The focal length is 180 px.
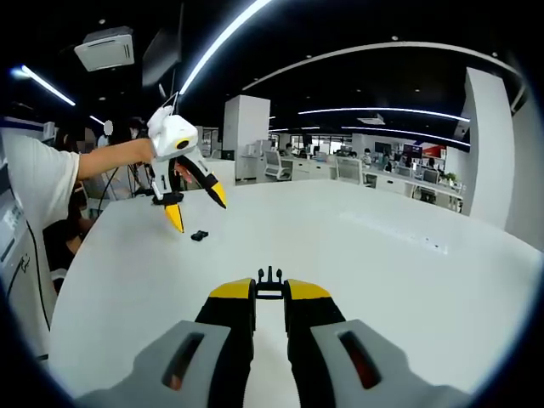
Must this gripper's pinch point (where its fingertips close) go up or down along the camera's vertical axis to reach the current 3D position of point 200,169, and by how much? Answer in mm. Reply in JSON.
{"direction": "up", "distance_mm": 114}

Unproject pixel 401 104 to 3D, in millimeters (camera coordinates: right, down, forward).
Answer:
(3375, -2596, 3171)

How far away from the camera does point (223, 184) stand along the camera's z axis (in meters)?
2.159

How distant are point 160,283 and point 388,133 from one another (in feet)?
20.016

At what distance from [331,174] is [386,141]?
11.324 feet

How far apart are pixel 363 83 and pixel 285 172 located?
2.857m

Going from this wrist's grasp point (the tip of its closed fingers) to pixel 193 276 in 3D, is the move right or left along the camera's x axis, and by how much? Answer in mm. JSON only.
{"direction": "left", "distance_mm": 108}

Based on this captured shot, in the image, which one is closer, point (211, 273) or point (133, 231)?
point (211, 273)

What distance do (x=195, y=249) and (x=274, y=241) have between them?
0.130 metres

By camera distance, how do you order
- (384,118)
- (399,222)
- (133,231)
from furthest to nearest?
1. (384,118)
2. (399,222)
3. (133,231)

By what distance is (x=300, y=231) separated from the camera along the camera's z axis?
33.9cm

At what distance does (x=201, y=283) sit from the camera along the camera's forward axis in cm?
18.5

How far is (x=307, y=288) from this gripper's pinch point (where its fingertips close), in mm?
39

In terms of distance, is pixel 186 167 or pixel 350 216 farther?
pixel 350 216

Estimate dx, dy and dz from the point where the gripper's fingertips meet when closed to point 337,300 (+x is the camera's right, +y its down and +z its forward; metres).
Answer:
(0.061, 0.050, 0.038)

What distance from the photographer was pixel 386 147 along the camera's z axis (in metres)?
4.326

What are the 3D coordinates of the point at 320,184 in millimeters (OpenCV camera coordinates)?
(244, -95, 858)

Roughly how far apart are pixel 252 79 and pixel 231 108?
1.196 m

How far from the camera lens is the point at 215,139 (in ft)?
17.512

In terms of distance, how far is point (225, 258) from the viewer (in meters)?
0.240

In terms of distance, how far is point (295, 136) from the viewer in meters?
5.395

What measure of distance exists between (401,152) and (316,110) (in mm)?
2862

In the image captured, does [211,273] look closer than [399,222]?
Yes

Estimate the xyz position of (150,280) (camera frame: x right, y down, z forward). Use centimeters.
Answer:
(-14.9, 9.5, 16.9)

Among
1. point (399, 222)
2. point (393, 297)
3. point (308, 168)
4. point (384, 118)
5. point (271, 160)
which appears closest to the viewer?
point (393, 297)

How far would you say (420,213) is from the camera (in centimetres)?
46.6

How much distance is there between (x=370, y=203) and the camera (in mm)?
559
